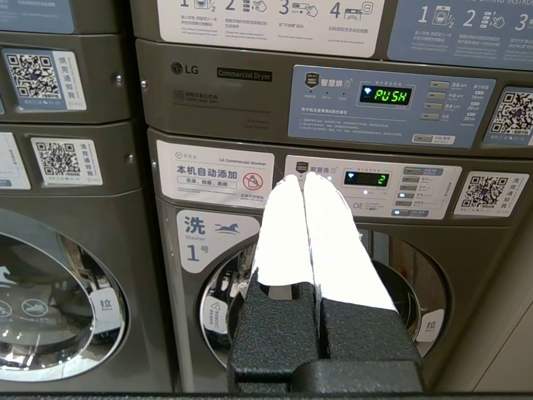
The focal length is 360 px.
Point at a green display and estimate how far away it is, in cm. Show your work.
Position in the image: (378, 95)
Edge pixels: (360, 93), (410, 97)
Span in pixels = √((410 − 360)² + (97 − 93)²) = 50 px
True span ≈ 7.1 cm
Distance = focal length × true span / span in pixels = 360 × 7.1 / 50 = 51.1 cm
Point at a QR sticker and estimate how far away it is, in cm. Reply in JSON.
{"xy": [491, 190], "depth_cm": 59.9}
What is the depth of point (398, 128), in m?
0.527
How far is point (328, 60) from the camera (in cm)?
48.0
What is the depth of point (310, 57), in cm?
47.9
